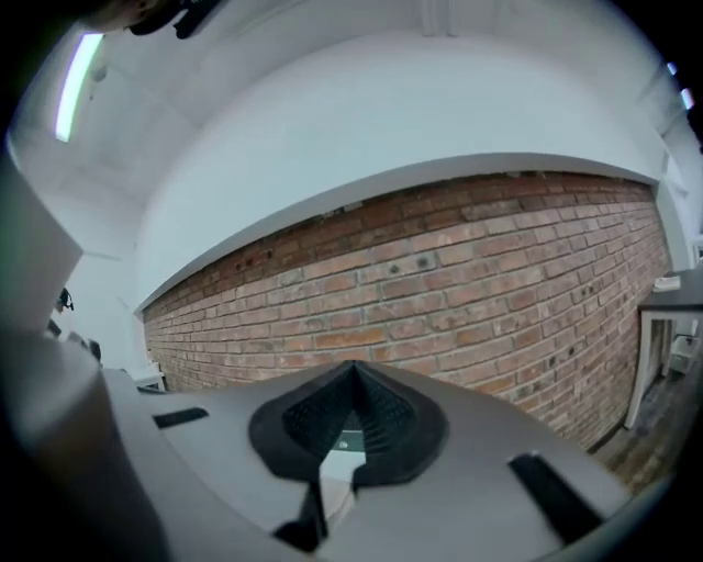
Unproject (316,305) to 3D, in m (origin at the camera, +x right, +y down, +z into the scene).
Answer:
(-0.123, 0.085, 0.545)

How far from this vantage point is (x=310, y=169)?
1.444 feet

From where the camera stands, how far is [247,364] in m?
0.602

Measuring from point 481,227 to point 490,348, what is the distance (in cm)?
37.0

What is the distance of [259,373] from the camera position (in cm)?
58.0

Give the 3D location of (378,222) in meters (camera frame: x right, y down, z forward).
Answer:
(0.081, -0.190, 0.521)

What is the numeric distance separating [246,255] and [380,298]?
61.0cm

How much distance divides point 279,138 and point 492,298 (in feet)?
3.068

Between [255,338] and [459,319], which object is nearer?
[459,319]

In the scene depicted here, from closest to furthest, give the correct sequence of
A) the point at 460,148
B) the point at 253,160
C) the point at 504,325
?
the point at 460,148
the point at 504,325
the point at 253,160

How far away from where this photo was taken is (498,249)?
414 mm

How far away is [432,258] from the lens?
467 millimetres

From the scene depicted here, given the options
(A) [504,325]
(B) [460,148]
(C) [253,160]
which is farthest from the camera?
(C) [253,160]

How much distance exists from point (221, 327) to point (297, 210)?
68.1 centimetres

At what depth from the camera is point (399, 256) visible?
1.620 feet

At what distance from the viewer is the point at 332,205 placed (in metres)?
0.495

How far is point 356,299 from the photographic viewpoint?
0.513 metres

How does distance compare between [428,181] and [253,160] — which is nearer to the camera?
[428,181]

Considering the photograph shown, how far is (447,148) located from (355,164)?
0.257m

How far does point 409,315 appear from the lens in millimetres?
467

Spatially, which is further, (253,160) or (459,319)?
(253,160)

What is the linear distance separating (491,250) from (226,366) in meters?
1.180

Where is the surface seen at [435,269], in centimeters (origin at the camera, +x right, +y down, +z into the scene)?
(24.3, -3.3, 46.2)
